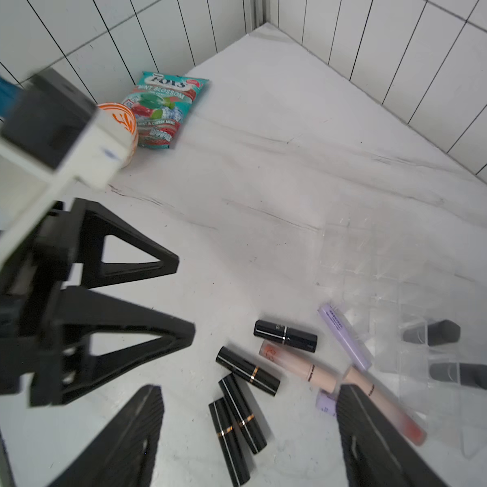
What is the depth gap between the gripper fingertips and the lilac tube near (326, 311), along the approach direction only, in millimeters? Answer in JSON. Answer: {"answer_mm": 205}
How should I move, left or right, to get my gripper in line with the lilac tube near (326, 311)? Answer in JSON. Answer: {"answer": "right"}
